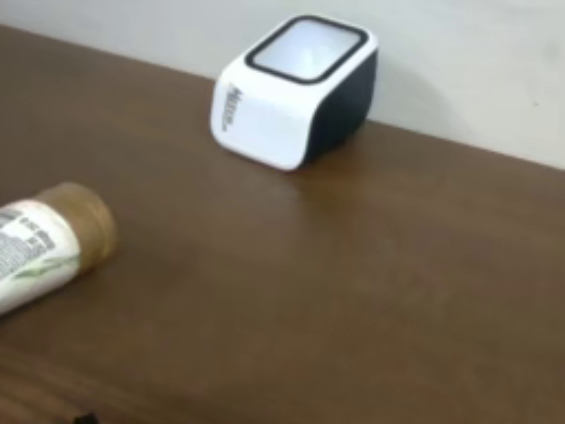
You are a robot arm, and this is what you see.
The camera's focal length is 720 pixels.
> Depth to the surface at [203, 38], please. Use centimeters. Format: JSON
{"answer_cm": 71.7}
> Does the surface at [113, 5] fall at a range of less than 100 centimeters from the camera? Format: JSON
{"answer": true}
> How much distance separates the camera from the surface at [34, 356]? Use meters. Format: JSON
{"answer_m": 0.376}
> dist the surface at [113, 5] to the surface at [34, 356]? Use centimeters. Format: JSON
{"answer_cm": 46.4}
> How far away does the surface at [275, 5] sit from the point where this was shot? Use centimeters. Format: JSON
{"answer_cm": 66.6}
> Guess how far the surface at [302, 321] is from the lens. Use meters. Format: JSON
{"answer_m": 0.403}
